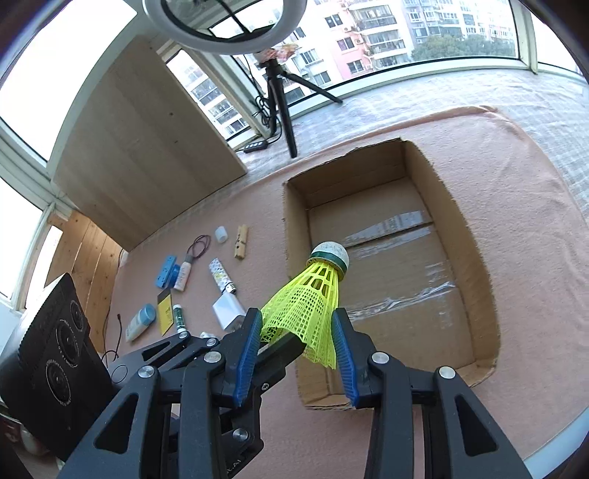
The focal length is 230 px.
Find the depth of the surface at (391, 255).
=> 22.4 centimetres
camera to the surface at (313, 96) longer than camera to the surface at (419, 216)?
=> yes
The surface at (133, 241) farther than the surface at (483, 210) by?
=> 36.9 centimetres
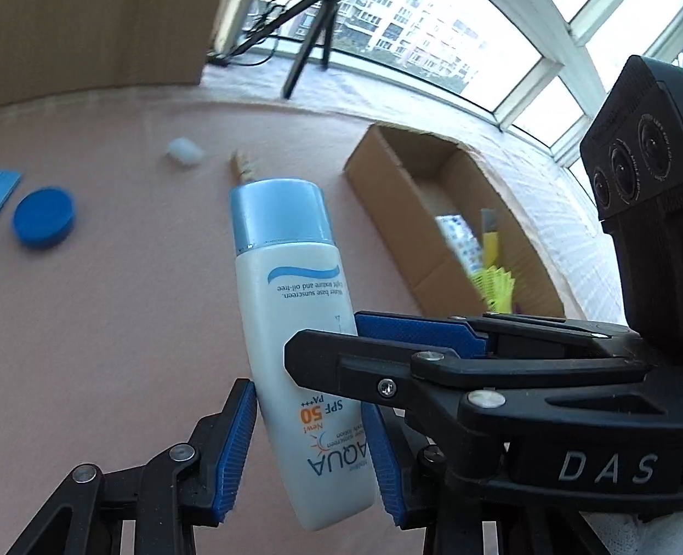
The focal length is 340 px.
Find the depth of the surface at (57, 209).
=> 16.1 centimetres
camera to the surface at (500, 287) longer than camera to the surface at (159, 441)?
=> yes
